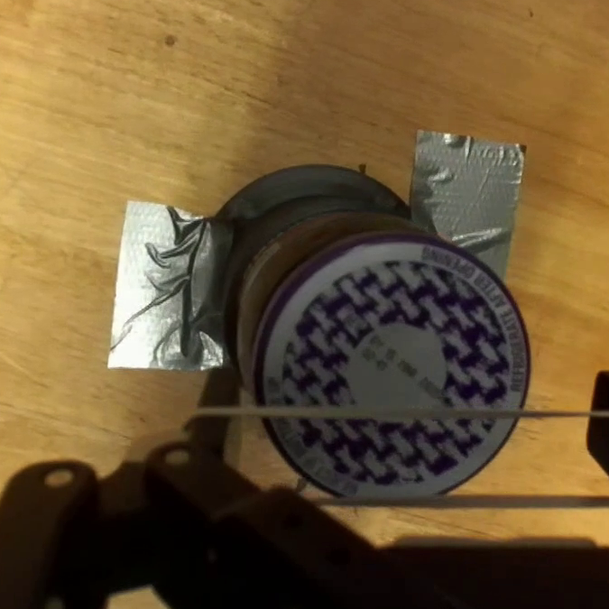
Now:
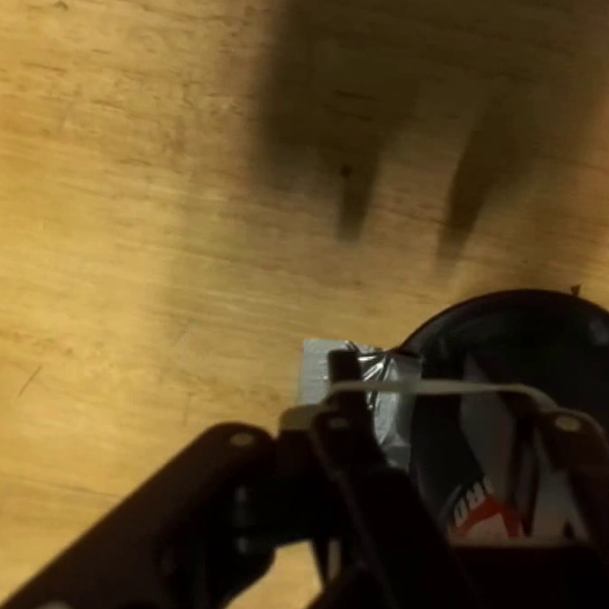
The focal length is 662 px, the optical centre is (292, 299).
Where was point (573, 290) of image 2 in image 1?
[360, 168]
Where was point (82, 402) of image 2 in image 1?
out of view
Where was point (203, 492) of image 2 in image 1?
on the gripper
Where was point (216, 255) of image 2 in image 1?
[52, 108]
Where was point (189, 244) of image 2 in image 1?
[27, 95]
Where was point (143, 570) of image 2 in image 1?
on the gripper
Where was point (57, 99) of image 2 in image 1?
out of view
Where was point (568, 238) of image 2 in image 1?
[353, 120]
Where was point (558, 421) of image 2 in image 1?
on the gripper
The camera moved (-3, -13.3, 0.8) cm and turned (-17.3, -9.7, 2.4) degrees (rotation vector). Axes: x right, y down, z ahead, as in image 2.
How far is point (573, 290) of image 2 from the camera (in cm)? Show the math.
In image 1: (360, 168)
Lens distortion: small
With the camera's turn undone = (360, 168) rotated by (17.3, 9.7, -2.4) degrees = (482, -76)
Disparity in y = -76 - 290 = -366 px
Pixels from centre = -76 - 299 = -375 px
Depth = (focal length · move down - pixels from centre · move ahead) / disparity = (662 · (-13.3) - (-375) · 0.8) / (-366) = (-8804.6 - (-300)) / (-366) = -8504.6 / (-366) = 23.2 cm
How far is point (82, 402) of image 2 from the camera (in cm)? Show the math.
In image 1: out of view, so can't triangulate
Depth ≈ 26.4 cm
